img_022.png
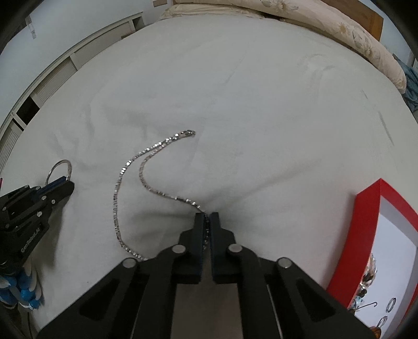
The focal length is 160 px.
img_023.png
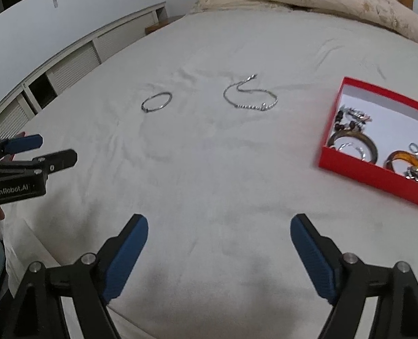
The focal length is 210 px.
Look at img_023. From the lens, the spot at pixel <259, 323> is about 0.142 m away.
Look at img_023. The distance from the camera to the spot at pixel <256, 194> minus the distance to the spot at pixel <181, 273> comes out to 0.041 m.
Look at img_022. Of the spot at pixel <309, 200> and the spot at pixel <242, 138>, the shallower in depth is the spot at pixel <309, 200>.
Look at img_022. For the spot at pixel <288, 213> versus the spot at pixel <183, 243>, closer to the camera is the spot at pixel <183, 243>.
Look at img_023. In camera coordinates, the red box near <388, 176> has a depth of 0.169 m.
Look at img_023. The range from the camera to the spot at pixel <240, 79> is 0.399 m.
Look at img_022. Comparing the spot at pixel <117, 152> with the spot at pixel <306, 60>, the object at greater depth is the spot at pixel <306, 60>.
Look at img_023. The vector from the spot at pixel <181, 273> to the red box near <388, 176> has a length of 0.248 m.
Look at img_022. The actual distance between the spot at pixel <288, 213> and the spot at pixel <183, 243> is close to 0.080 m.
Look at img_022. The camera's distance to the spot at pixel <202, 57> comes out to 0.237 m.
